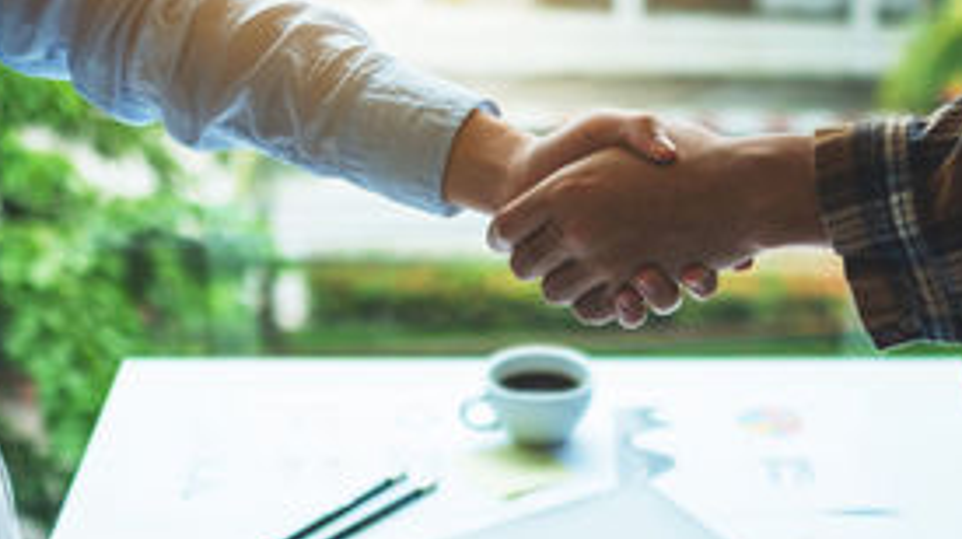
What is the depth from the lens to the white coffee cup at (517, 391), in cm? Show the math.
Opposite edges: (461, 403), (591, 402)
Physical size across the view ≈ 13.0 cm
Apparent size = √((591 - 461)² + (403 - 402)²) = 130 px
Focal length ≈ 1280 px
Depth = focal length · physical size / apparent size = 1280 · 13.0 / 130 = 128.0 cm
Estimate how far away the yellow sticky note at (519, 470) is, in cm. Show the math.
Opposite edges: (458, 471), (568, 472)
Physical size across the view ≈ 10.4 cm
Apparent size = √((568 - 458)² + (472 - 471)²) = 110 px
Depth = focal length · physical size / apparent size = 1280 · 10.4 / 110 = 121.0 cm
